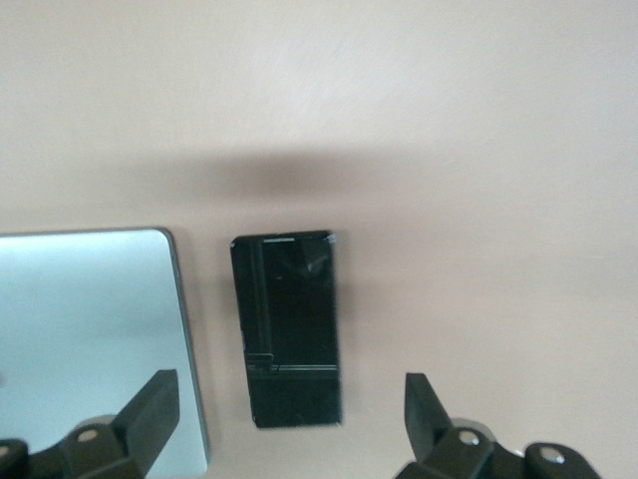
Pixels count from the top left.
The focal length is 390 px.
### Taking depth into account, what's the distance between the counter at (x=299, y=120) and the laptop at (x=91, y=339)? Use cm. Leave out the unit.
21.8

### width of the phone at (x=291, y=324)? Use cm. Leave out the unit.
6.8

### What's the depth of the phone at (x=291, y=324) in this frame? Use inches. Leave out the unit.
11.1

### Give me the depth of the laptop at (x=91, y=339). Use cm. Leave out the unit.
28.1

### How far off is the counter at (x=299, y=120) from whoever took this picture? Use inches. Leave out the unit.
9.8

